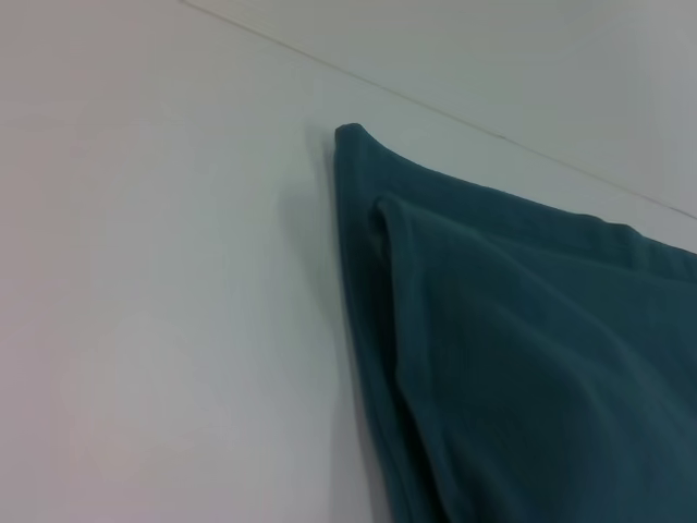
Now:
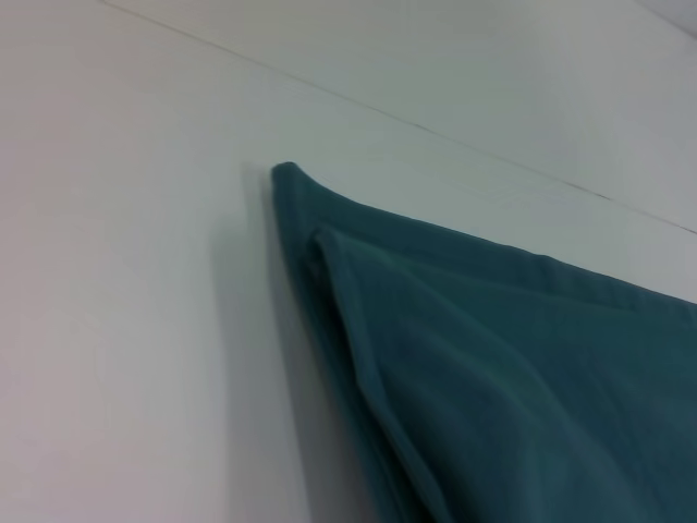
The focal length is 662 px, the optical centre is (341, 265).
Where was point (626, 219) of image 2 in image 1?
out of view
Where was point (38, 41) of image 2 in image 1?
[75, 36]
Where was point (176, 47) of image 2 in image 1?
[233, 43]
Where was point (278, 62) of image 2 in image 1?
[347, 61]
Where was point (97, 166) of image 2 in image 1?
[130, 188]
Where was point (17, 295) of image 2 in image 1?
[18, 355]
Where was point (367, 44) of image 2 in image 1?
[449, 39]
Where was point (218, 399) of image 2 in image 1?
[248, 489]
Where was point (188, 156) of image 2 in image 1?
[237, 175]
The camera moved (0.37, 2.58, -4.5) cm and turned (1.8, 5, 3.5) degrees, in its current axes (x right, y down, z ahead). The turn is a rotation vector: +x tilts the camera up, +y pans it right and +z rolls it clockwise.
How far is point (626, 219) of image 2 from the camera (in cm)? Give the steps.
Match in image 1: out of view, so can't triangulate
Depth by eye ≈ 52.1 cm
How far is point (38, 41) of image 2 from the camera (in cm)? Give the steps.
Match in image 1: (75, 36)
Lens distortion: small
Corrected for the turn = (75, 36) rotated by (-1.8, -5, -3.5) degrees = (-5, 69)
Shift in x = -5 - 38 = -43 px
Pixels from centre = -5 - 341 = -346 px
Depth = (focal length * move right - pixels from centre * move ahead) / shift = (662 * 0.37 - (-346) * (-4.5)) / (-43) = (244.94 - 1557) / (-43) = -1312.06 / (-43) = 30.5 cm
